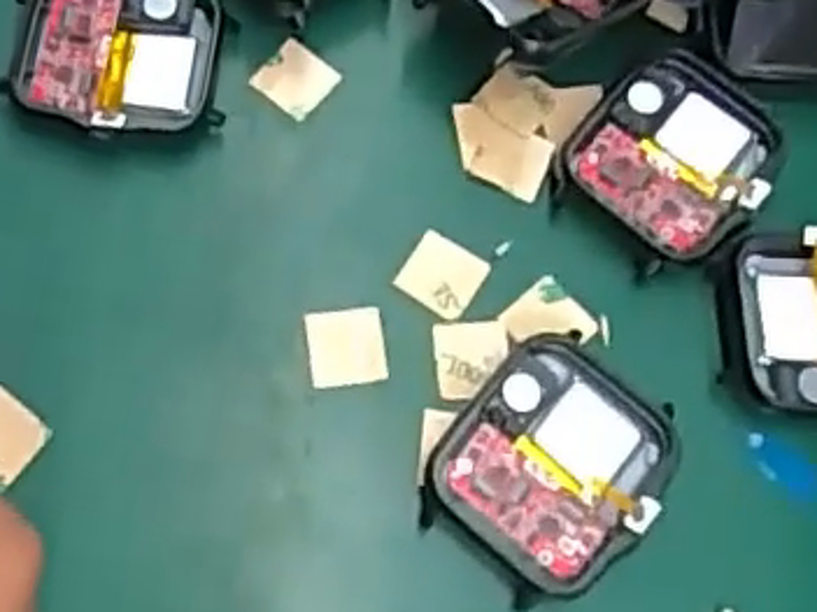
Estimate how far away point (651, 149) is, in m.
0.28
